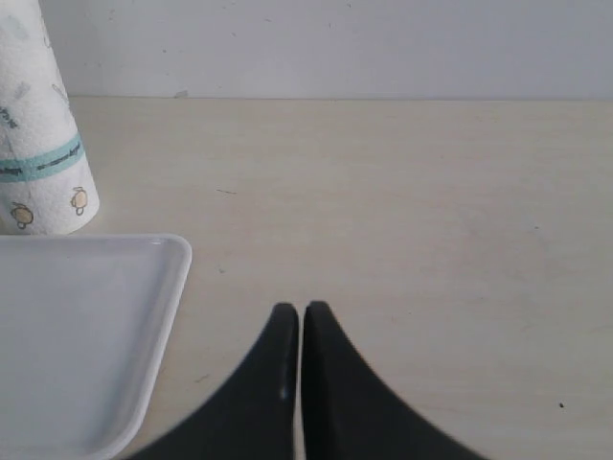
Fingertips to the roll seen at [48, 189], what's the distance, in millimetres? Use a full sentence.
Measured at the fingertips, my distance to the roll is 352mm.

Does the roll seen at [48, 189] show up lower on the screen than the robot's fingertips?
No.

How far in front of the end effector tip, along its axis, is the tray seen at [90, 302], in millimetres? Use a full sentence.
The gripper's remaining advance to be level with the tray is 210mm.

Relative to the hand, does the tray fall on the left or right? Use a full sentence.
Relative to the gripper, the tray is on the left.

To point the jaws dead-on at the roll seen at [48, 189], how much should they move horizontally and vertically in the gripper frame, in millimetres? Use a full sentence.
The alignment correction needed for the roll seen at [48, 189] in the end effector's frame is 210mm to the left and 50mm down.

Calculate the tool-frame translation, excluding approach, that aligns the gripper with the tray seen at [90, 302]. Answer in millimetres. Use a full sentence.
Aligning the claw with the tray seen at [90, 302] in the gripper frame takes 158mm to the left and 117mm down.

